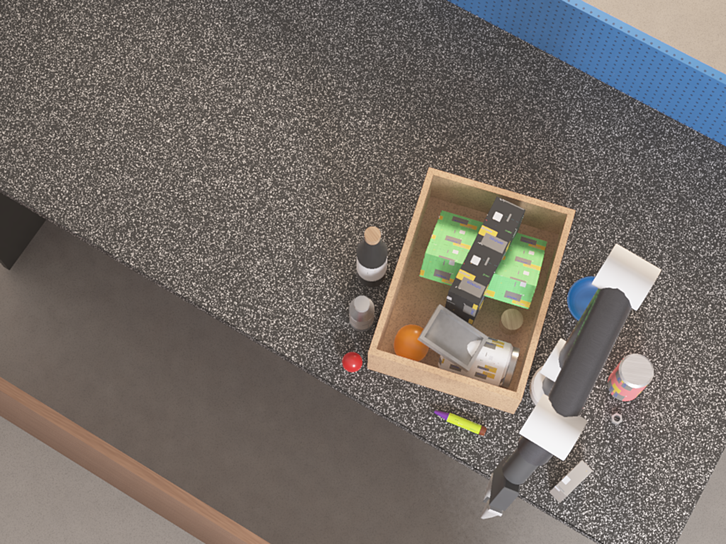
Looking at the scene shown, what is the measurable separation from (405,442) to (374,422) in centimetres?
9.9

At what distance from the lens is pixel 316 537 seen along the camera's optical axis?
3.305m

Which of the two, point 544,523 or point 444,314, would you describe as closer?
point 444,314

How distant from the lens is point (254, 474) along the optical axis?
335.7 centimetres

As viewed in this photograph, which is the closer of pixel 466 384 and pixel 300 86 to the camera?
pixel 466 384

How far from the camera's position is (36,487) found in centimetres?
334.3

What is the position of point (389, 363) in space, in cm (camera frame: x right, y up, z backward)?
(5.1, -17.5, -241.9)

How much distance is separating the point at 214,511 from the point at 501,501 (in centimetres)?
49.5

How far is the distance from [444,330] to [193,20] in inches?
35.50

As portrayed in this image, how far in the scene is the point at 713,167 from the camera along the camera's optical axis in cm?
264.9

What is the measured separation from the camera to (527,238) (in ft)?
8.328

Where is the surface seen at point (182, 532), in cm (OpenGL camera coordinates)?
(-47.1, -68.0, -330.8)

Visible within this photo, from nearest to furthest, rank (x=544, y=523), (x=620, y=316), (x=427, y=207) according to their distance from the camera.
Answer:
(x=620, y=316)
(x=427, y=207)
(x=544, y=523)

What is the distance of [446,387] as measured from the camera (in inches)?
96.47

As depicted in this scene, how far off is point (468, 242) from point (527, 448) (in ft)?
1.918

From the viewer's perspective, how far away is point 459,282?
2406 millimetres

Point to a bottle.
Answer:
(361,314)

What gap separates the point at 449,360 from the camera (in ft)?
7.914
